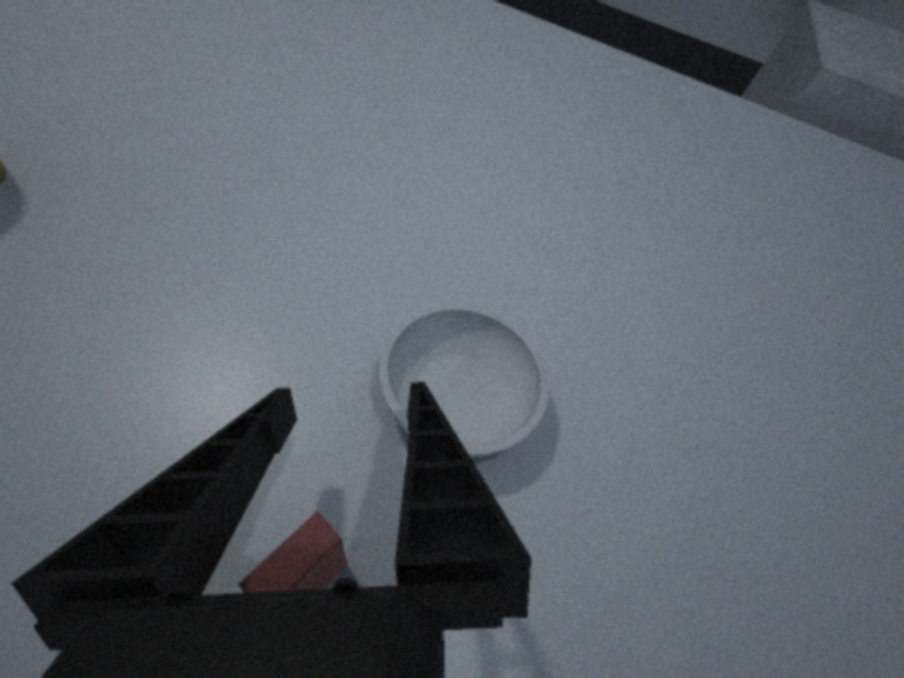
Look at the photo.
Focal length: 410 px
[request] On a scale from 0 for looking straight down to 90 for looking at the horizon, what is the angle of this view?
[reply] approx. 37 degrees
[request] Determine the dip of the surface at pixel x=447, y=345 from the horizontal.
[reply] approx. 33 degrees
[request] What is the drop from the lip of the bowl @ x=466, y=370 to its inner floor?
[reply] approx. 22 mm
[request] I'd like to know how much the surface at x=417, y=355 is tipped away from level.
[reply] approx. 35 degrees
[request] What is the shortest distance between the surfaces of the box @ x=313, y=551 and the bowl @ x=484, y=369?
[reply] approx. 55 mm
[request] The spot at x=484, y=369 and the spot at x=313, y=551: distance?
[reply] approx. 144 mm
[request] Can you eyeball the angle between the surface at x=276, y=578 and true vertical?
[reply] approx. 90 degrees
